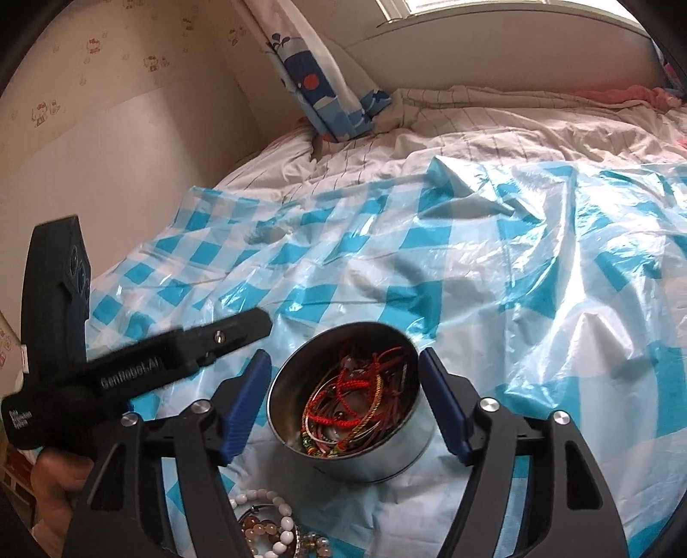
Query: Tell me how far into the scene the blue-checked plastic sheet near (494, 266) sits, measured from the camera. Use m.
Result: 0.211 meters
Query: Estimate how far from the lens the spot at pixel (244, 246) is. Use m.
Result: 0.501 meters
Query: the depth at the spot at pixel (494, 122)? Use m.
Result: 0.486 meters
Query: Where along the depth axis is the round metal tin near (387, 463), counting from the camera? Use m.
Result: 0.116 meters
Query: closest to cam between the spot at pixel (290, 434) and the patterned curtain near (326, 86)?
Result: the spot at pixel (290, 434)
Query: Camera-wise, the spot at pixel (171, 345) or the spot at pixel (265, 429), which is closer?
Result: the spot at pixel (171, 345)
